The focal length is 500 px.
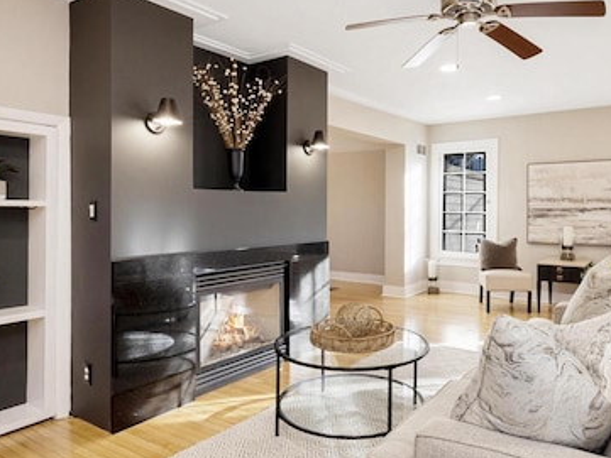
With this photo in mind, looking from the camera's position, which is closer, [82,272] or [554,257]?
[82,272]

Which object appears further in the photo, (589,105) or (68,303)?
(589,105)

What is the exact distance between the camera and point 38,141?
3161 millimetres

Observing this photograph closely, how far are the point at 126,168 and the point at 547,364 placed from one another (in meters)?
2.55

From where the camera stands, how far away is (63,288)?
3170 mm

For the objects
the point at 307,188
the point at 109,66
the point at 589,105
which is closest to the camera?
the point at 109,66

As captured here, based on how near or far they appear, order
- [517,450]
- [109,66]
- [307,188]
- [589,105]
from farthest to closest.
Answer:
[589,105], [307,188], [109,66], [517,450]

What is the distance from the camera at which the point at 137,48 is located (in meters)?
3.07

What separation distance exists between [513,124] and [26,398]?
6028 millimetres

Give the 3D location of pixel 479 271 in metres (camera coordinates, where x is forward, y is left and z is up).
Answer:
(6.24, -2.29, -0.55)

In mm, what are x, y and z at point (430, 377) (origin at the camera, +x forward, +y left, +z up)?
(3669, -956, -1120)

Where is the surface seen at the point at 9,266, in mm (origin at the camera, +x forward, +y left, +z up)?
(3159, 1729, -216)

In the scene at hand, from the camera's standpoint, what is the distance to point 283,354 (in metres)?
2.77

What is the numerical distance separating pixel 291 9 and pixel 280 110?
106cm

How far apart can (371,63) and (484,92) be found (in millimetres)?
1634

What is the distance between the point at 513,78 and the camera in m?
4.63

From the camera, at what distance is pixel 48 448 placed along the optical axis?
9.28 feet

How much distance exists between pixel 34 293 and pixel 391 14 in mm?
2838

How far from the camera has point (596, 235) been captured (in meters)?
5.71

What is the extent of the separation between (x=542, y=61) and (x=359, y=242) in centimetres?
464

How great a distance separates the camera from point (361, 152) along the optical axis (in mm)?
8192

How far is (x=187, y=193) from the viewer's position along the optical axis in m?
3.41
